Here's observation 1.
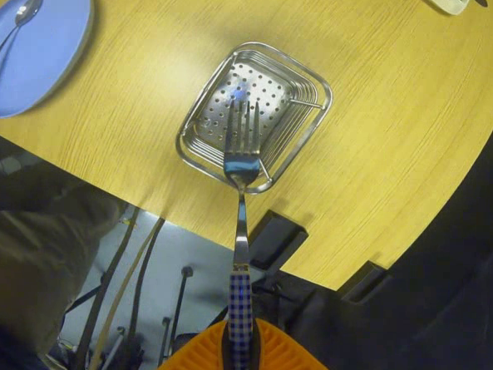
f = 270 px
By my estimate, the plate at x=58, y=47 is 20.7 centimetres from the camera.
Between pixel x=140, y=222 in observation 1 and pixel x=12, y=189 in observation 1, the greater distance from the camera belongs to pixel x=140, y=222 in observation 1.
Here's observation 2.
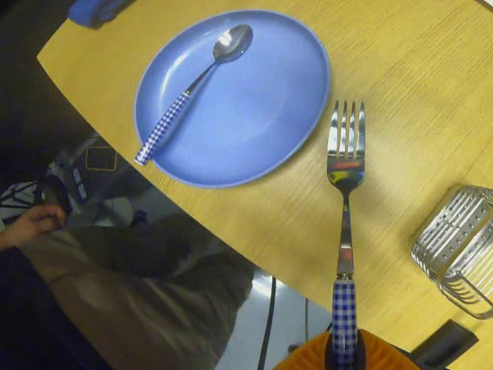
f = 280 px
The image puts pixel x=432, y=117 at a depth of 23.3 centimetres.
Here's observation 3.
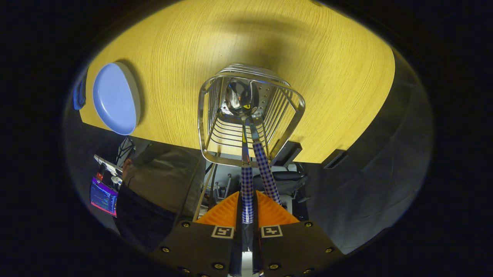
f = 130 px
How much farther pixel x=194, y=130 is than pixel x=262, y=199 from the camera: 14.4 centimetres.
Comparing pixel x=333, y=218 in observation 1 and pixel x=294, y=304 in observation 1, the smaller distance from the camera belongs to pixel x=333, y=218 in observation 1.
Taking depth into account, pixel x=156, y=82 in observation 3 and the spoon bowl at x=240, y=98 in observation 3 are 16.4 centimetres apart.
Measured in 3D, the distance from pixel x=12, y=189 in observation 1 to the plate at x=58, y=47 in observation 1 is 33.5 centimetres.
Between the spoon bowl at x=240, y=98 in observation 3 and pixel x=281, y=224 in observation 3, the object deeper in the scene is the spoon bowl at x=240, y=98 in observation 3.
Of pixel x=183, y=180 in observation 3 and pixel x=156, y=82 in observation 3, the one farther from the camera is pixel x=183, y=180 in observation 3.
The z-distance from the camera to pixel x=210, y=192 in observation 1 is 30.6 centimetres.
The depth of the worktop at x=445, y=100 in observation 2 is 22.7 centimetres.
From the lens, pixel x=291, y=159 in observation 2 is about 27.6 centimetres away.
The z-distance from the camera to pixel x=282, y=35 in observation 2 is 26.2 centimetres.
